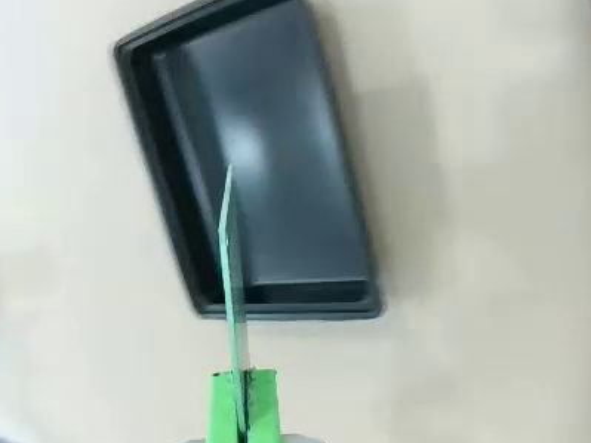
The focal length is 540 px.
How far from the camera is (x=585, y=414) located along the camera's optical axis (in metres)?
0.265

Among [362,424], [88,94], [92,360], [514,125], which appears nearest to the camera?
[514,125]

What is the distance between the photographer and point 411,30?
0.257m

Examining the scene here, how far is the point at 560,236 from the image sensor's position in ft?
0.819

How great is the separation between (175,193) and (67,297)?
214 mm

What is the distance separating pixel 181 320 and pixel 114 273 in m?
0.074

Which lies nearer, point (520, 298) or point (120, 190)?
point (520, 298)

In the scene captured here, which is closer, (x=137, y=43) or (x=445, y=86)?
(x=445, y=86)

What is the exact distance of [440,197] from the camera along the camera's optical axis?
0.905 ft

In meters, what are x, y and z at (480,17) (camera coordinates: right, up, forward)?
(0.090, 0.100, 0.238)

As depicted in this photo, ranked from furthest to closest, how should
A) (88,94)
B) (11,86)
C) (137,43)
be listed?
(11,86), (88,94), (137,43)

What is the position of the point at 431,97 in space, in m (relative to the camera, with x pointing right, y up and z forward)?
(0.069, 0.064, 0.263)

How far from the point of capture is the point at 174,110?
0.338 meters

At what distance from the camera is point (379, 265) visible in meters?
0.305

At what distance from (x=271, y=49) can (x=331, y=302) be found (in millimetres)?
148

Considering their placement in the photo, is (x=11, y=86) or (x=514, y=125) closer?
(x=514, y=125)

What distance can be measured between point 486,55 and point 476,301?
5.16 inches

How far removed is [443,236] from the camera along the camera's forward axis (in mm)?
281

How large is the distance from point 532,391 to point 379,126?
0.174 metres

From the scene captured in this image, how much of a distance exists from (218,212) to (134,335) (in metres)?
0.161

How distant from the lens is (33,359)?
1.807 ft

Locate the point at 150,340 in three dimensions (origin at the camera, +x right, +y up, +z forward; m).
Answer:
(-0.121, -0.098, 0.429)

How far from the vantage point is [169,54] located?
1.078 ft
